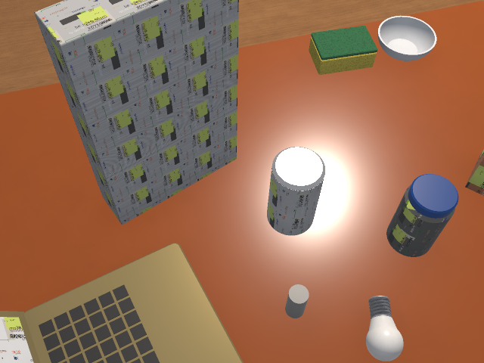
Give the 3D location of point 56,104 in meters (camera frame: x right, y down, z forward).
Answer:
(-0.300, -0.124, 0.867)

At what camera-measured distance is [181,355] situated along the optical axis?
0.63 metres

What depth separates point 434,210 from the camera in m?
0.63

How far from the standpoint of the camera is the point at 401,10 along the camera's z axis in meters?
2.12

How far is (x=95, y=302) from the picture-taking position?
2.191ft

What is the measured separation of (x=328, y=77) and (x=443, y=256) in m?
0.36

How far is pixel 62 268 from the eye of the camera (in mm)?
707

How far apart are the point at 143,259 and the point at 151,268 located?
19mm

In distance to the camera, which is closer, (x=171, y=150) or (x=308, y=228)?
(x=171, y=150)

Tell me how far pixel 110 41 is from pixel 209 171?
1.030 ft

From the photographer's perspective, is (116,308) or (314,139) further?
(314,139)

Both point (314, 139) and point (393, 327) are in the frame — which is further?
point (314, 139)

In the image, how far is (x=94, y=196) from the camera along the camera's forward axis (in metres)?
0.77

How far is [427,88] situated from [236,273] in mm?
466

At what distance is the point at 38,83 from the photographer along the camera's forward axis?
1.87 meters

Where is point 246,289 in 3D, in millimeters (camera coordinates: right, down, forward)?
(6, 140, 695)

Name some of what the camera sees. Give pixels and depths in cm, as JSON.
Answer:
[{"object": "jar", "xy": [422, 215], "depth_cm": 64.3}, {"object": "bowl", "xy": [406, 38], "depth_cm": 96.1}]

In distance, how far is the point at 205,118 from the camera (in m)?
0.69
